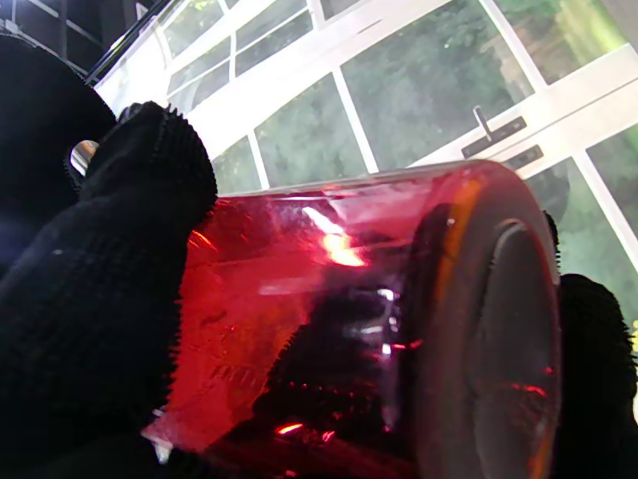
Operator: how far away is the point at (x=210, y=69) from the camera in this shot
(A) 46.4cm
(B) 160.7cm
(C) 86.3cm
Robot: C
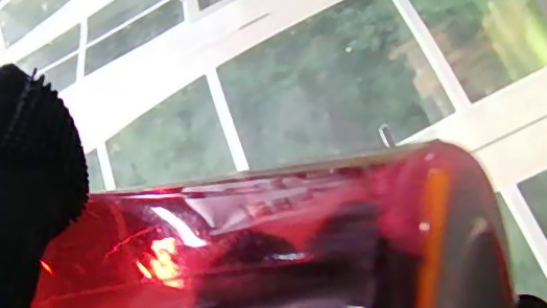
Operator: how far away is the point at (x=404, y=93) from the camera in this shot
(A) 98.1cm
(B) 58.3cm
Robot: B
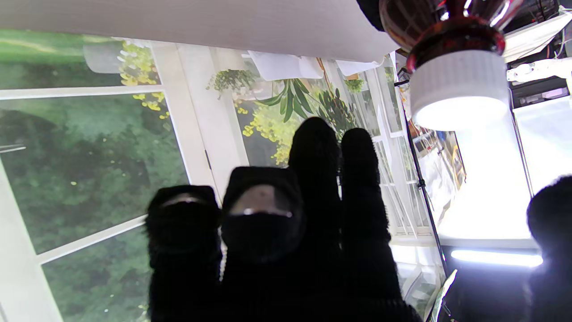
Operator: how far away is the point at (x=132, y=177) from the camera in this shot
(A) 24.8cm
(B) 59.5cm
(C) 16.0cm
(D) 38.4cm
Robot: D
